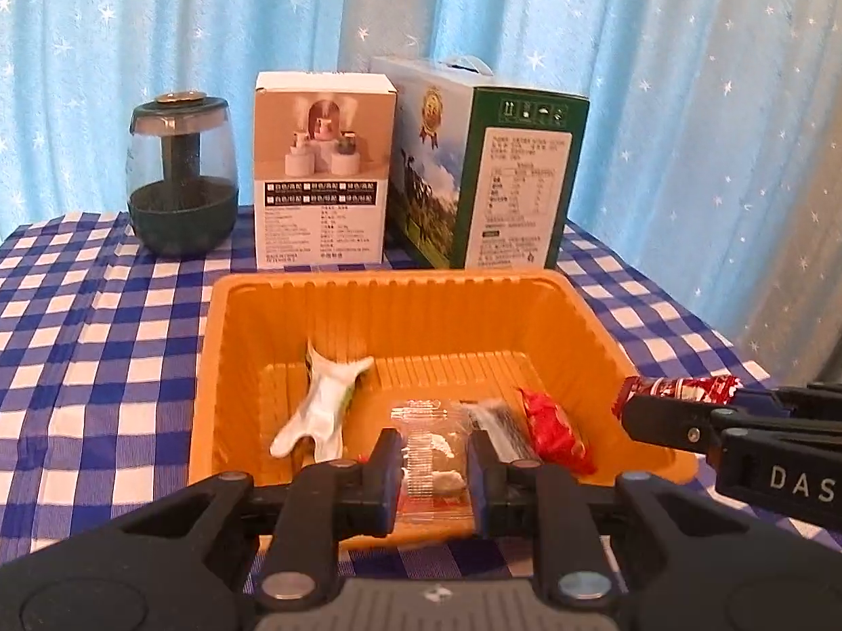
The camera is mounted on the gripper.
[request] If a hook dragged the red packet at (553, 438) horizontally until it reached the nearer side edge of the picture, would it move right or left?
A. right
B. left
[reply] A. right
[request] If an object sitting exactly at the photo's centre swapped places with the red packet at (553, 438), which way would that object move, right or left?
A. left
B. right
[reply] B. right
